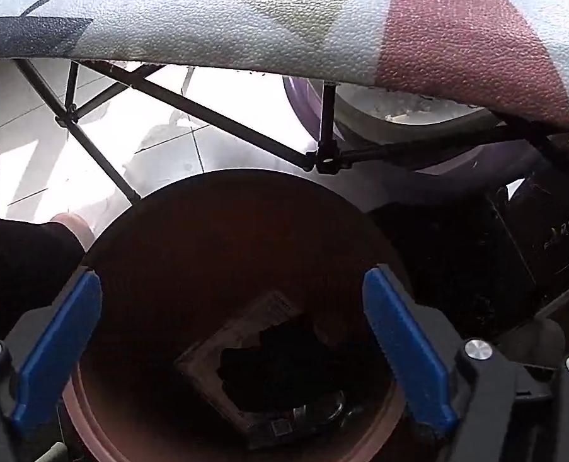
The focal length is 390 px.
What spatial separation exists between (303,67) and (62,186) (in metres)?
0.76

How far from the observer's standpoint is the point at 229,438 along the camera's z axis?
1.148 ft

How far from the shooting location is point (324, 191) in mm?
281

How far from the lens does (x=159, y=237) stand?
1.056 ft

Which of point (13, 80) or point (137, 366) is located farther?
point (13, 80)

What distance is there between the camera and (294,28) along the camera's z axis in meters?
0.14

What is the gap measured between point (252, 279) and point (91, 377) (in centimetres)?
19.0

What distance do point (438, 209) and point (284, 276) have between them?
0.36 m

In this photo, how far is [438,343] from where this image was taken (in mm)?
84

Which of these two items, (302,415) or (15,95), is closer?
(302,415)

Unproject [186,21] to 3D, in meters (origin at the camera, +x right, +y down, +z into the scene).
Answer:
(-0.044, -0.096, 0.156)

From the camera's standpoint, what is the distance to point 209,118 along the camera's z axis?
360mm

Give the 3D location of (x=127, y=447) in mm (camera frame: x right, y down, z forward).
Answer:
(-107, 165, 237)

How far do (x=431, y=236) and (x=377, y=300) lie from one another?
54.4 centimetres

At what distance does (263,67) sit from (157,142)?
0.66 m

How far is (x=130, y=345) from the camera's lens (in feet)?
1.08

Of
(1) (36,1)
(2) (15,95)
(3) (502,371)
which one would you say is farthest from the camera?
(2) (15,95)

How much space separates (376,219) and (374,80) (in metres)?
0.51

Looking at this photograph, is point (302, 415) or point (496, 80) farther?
point (302, 415)

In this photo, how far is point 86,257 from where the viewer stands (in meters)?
0.28

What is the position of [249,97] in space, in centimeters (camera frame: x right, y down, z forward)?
(-6.8, -26.8, 74.6)

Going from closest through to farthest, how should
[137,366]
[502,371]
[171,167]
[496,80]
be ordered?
[502,371] → [496,80] → [137,366] → [171,167]

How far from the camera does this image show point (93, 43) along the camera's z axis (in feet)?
0.55
